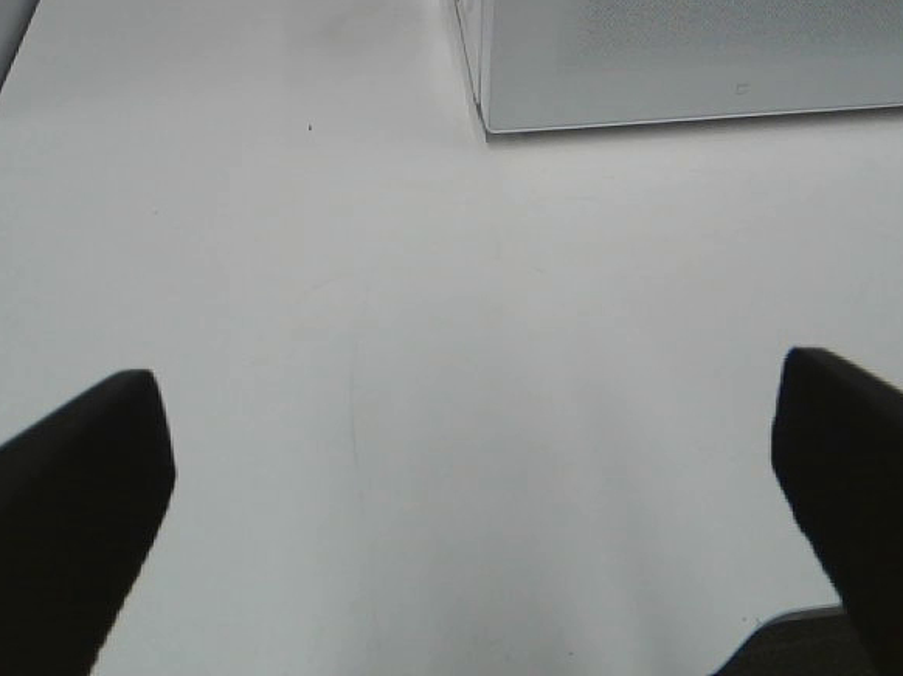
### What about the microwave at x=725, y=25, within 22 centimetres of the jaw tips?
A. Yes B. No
B. No

